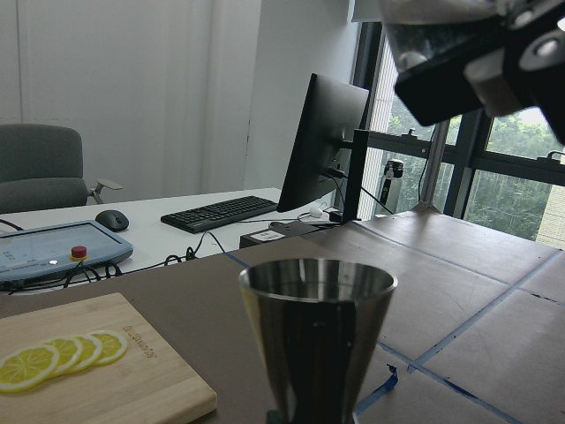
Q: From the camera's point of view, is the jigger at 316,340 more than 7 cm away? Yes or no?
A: yes
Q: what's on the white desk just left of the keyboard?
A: a black computer mouse
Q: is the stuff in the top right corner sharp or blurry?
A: blurry, out of focus
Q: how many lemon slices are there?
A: There are four lemon slices.
